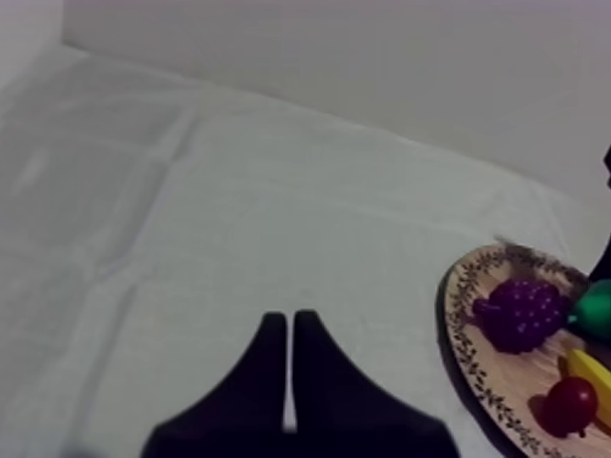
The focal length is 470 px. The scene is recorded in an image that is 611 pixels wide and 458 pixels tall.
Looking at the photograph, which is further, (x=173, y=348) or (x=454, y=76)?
(x=454, y=76)

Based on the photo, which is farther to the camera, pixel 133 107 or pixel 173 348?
pixel 133 107

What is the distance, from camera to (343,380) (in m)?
0.085

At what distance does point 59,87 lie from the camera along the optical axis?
0.535 meters

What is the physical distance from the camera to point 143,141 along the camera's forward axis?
49.8 centimetres

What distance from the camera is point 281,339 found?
10.7 centimetres

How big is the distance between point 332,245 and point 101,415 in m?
0.269

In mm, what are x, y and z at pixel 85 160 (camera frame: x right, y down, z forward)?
(-225, -72, 445)

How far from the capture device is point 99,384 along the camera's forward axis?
0.277 m

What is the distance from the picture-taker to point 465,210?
589 mm

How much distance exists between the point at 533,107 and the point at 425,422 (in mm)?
720

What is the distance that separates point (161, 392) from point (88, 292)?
0.333ft

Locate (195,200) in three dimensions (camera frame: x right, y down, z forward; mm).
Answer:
(-106, -28, 449)

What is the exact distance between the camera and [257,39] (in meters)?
0.613

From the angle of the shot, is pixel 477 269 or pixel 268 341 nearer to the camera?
pixel 268 341

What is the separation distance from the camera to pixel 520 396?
36.5 cm

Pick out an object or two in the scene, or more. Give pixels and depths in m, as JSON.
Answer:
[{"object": "pear", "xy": [603, 308], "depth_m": 0.444}, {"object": "board", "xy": [453, 319], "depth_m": 0.399}]

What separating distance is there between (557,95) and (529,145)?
0.096 meters
